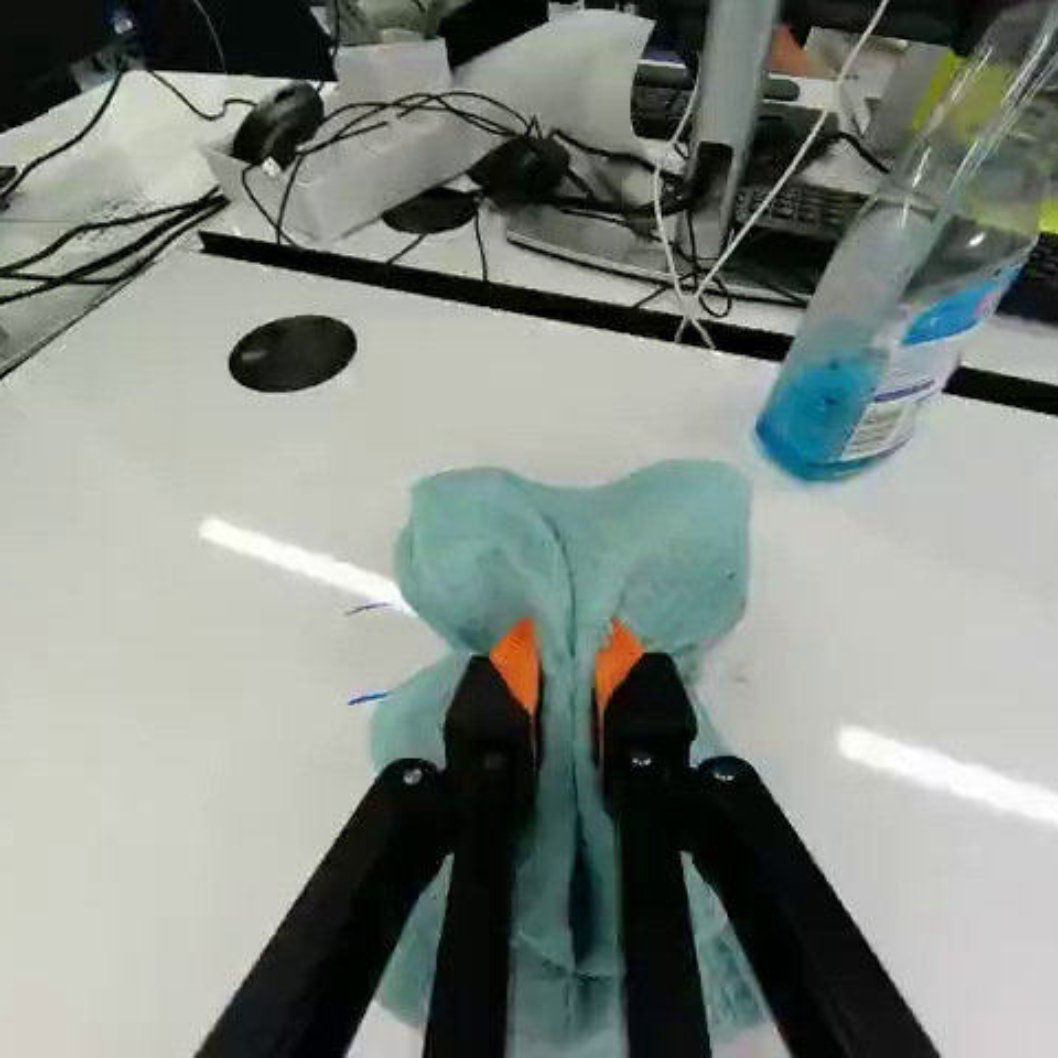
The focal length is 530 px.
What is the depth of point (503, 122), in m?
0.52
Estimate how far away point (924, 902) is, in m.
0.20
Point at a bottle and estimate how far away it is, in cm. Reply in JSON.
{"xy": [942, 241], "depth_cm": 21.4}
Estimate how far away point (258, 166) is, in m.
0.43
